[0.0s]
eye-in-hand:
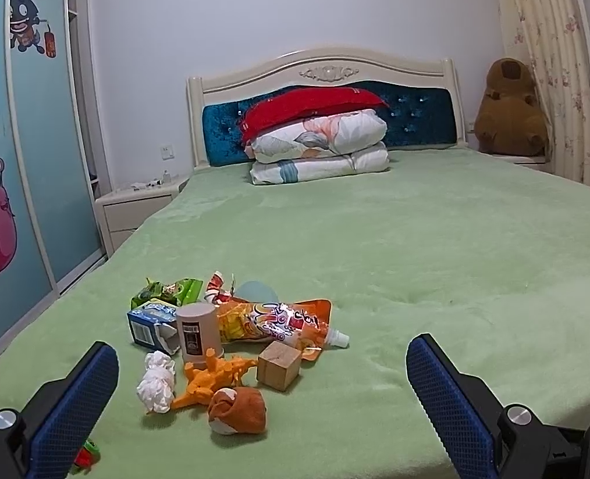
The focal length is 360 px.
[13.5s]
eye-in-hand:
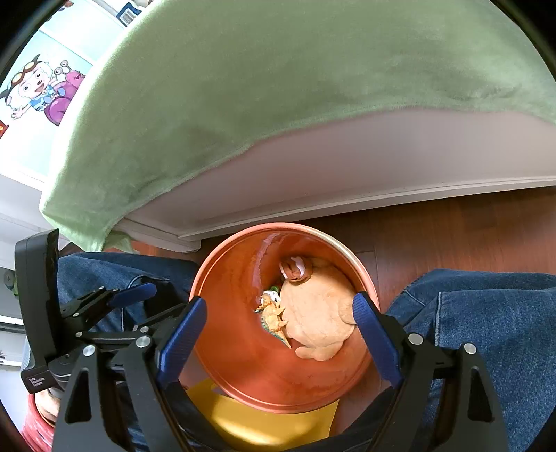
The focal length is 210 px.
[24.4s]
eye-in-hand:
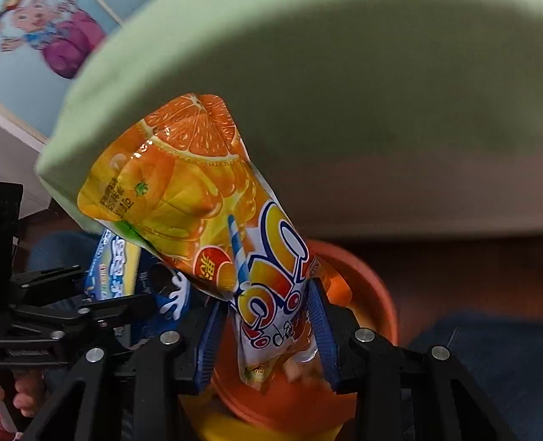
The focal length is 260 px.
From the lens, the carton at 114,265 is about 16.1 cm away.
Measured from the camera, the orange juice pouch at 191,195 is 8.2 cm away.
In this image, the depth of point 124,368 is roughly 6.2 cm.
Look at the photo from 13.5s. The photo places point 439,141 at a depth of 19.0 cm.
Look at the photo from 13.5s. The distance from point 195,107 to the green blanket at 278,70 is 7.0 cm.
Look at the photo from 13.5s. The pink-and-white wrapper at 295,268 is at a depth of 35.4 cm.
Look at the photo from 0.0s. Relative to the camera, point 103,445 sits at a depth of 28.4 cm.
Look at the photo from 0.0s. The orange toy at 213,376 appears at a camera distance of 34.0 cm.
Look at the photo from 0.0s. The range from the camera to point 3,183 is 115.6 cm.
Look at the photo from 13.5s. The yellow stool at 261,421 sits 22.6 cm from the camera.
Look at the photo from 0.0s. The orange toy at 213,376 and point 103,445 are 14.3 cm apart.
